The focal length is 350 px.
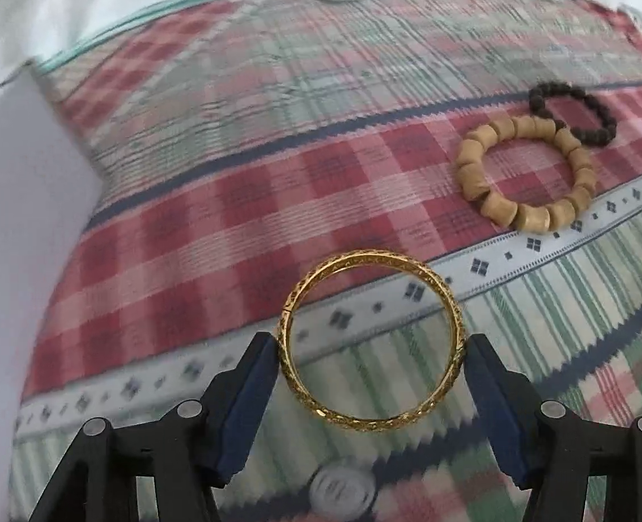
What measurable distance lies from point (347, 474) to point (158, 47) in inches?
14.41

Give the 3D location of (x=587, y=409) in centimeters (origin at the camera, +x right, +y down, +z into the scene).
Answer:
(11.2, 6.7, 10.8)

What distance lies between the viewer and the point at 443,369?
12.6 centimetres

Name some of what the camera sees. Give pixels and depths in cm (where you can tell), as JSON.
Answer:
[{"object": "quilt", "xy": [203, 226], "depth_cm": 16.7}, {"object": "gold bangle", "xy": [373, 340]}]

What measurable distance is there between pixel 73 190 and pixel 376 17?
0.274 meters

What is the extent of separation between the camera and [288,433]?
12.2 cm

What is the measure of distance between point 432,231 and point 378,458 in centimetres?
10.1

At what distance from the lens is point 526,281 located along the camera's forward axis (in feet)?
0.454

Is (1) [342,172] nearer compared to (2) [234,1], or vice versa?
(1) [342,172]

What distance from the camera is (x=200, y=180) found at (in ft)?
0.594

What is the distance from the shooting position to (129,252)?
165mm

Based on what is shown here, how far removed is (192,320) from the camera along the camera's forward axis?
0.146 meters

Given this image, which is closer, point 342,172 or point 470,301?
point 470,301

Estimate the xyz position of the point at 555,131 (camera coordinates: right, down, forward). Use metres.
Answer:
(0.142, -0.080, 0.169)

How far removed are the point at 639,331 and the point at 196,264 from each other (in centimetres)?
22.2

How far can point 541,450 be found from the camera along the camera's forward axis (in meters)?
0.058

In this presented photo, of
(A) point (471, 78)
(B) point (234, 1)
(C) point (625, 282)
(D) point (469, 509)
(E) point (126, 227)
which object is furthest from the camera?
(B) point (234, 1)

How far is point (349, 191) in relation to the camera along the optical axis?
0.168 m
